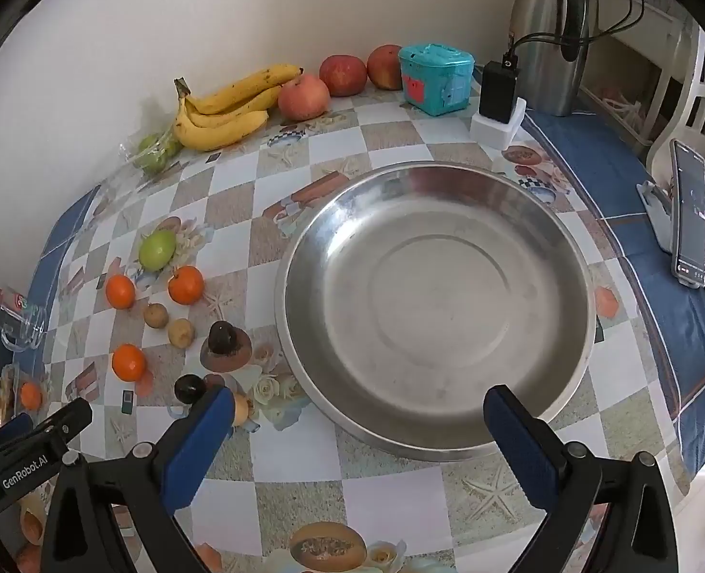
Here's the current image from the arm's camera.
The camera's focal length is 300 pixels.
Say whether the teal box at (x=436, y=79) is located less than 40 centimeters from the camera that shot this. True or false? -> true
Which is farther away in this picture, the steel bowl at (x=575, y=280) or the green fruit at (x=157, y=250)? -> the green fruit
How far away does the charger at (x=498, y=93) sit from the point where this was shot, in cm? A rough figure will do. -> 24 centimeters
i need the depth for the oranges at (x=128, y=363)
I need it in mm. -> 211 millimeters
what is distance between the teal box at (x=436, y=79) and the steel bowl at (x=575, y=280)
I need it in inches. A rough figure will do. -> 11 inches
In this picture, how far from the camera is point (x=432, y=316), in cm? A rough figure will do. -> 21 centimeters
